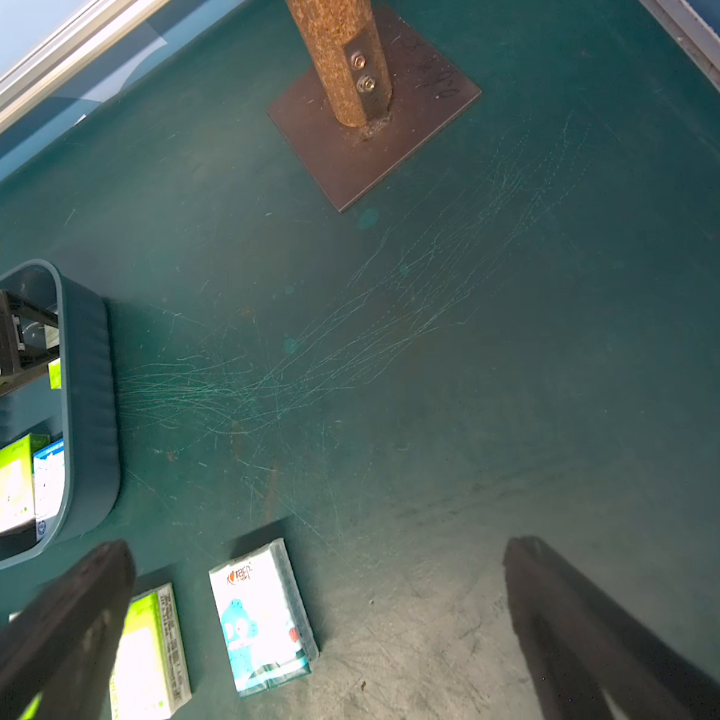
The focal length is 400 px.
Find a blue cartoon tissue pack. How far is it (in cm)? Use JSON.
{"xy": [267, 633], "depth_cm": 26.8}
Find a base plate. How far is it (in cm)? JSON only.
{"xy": [347, 156], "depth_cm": 36.3}
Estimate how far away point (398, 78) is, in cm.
36.2
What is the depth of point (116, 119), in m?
0.498
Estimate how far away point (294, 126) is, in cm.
39.2
